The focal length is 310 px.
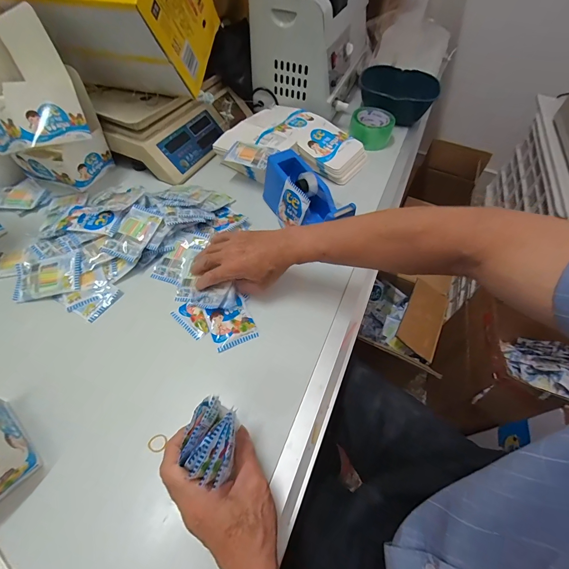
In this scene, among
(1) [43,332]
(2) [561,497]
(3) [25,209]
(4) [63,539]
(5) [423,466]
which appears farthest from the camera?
(3) [25,209]

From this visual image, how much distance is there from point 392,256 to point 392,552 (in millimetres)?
306

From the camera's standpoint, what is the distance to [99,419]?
45.3 centimetres

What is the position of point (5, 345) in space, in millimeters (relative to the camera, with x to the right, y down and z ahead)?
(-390, 86, 432)

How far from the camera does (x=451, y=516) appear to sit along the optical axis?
26.7cm

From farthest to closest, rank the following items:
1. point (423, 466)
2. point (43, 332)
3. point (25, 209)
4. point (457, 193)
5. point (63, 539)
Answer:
point (457, 193) > point (25, 209) > point (43, 332) > point (423, 466) > point (63, 539)

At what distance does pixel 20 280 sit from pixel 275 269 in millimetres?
403

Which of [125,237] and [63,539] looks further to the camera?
[125,237]

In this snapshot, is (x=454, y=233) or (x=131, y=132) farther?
(x=131, y=132)

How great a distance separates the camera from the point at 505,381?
689mm

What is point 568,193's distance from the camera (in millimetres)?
798

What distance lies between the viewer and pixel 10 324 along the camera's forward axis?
0.447 meters

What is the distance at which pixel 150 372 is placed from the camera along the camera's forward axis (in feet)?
1.713

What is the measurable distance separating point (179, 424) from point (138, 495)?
0.350 ft

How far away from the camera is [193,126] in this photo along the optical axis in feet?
2.291

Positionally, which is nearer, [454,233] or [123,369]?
[454,233]

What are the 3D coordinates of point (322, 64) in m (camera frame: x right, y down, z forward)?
(0.088, -0.505, 0.708)

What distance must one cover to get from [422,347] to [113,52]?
99.4 cm

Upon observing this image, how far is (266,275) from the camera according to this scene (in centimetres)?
43.6

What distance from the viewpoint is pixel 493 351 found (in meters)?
0.729

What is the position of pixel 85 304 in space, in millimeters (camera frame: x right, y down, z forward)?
(-302, 31, 468)

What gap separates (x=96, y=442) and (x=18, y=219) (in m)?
0.440

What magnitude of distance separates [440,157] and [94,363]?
167.6 centimetres
